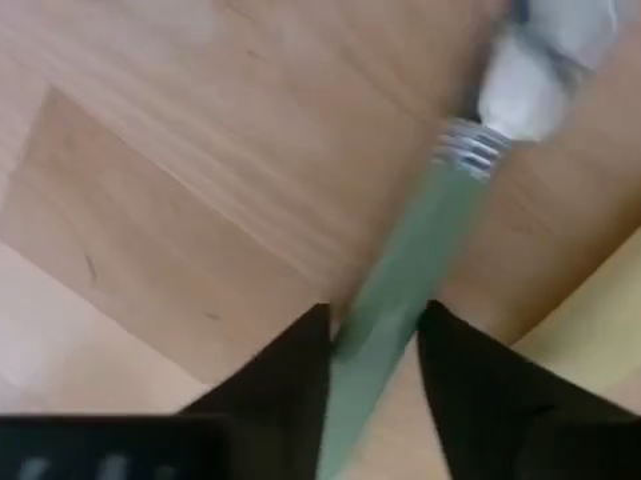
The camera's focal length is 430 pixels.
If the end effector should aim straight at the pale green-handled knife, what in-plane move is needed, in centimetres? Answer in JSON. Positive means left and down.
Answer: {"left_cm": -2.1, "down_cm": -6.2}
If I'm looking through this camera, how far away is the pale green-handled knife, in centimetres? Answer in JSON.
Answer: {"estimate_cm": 6.3}
